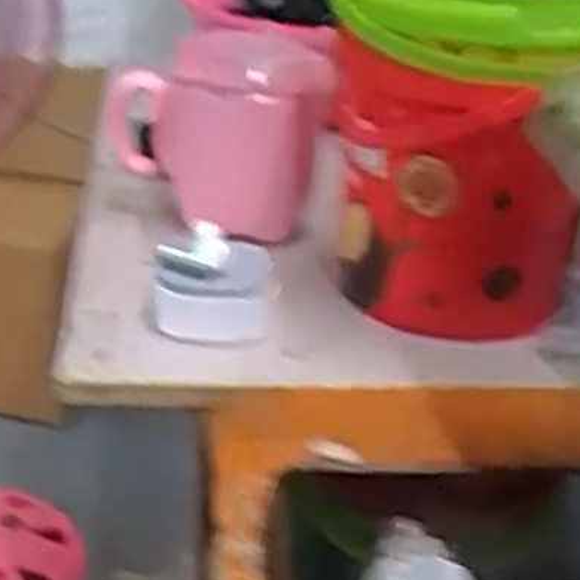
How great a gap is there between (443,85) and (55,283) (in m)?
1.074

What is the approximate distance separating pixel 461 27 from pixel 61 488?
1332 millimetres

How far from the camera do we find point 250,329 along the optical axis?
1.573ft

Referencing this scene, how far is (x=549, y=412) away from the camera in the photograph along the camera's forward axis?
45.1 cm

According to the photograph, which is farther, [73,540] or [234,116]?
[73,540]

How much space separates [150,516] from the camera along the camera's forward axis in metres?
1.562

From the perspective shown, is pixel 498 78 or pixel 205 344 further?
pixel 205 344

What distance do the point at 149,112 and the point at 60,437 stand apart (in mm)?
1088

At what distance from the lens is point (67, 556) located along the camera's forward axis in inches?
55.02

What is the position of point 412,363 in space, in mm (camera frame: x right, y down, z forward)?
(56, 34, 518)

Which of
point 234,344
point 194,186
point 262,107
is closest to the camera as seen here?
point 234,344

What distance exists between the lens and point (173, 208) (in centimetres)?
62.7

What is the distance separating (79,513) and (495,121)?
1.305 metres

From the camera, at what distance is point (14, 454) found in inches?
65.35

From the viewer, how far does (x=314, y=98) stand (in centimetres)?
52.3

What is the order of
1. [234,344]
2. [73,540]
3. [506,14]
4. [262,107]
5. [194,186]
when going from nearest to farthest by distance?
[506,14] → [234,344] → [262,107] → [194,186] → [73,540]

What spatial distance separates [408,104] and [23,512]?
114.7 centimetres

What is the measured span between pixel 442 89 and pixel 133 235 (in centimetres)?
20.7

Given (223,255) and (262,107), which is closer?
(223,255)

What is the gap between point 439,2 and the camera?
422 mm

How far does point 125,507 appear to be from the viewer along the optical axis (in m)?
1.585

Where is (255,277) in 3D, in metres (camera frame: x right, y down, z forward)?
(-0.015, -0.005, 0.483)

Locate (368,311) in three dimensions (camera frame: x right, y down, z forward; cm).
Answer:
(3.6, 1.0, 53.1)
